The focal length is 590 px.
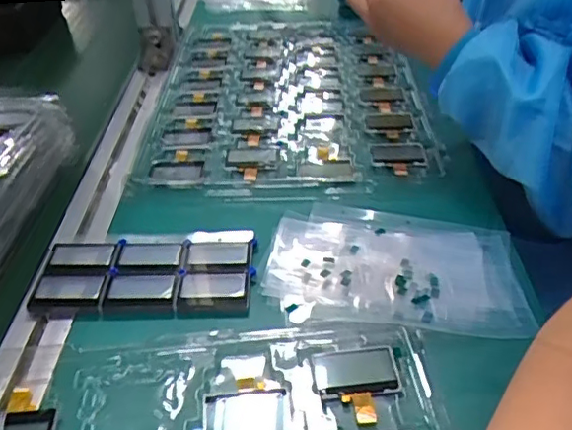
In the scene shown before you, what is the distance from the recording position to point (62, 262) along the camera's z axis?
41.3cm

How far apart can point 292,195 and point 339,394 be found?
18.7 cm

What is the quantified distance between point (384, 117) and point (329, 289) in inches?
8.82

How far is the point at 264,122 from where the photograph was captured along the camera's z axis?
0.562 m

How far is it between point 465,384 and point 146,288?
20.7cm

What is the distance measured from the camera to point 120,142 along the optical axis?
55.4 cm

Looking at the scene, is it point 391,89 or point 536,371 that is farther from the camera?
point 391,89

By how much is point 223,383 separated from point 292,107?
12.52 inches

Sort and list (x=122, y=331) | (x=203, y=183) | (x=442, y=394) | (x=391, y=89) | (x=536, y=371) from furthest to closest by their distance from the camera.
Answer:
(x=391, y=89) > (x=203, y=183) > (x=122, y=331) > (x=442, y=394) > (x=536, y=371)

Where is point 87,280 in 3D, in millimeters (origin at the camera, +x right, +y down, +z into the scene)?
(-134, 44, 400)

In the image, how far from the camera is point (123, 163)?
0.520 m

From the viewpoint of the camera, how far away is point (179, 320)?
1.242ft

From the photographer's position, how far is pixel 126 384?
338 millimetres

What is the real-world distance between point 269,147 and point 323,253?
0.150m

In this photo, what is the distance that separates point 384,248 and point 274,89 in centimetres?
26.1

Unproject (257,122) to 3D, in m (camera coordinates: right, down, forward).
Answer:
(-0.027, -0.088, 0.566)

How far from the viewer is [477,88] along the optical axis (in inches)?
17.42

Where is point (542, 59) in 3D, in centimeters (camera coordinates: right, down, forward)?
(17.4, -10.5, 40.2)

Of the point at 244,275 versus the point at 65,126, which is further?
the point at 65,126

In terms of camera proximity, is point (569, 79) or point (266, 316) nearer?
point (266, 316)

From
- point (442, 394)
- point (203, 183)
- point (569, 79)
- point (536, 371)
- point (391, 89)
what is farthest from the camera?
point (391, 89)

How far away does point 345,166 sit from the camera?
1.629ft

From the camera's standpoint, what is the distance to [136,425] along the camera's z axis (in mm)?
318
